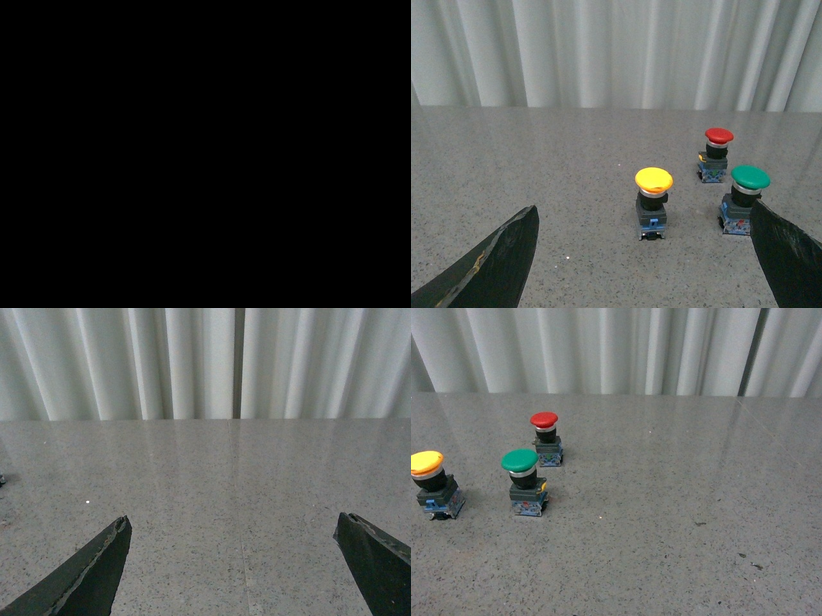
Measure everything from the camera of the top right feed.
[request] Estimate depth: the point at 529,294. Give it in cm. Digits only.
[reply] 23.1
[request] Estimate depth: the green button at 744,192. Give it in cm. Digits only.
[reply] 26.5
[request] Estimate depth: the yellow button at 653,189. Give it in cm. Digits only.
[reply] 25.1
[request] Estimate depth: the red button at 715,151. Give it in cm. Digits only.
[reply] 36.1
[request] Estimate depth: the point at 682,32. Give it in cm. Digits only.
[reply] 60.7
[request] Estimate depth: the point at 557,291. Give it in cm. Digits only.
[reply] 23.4
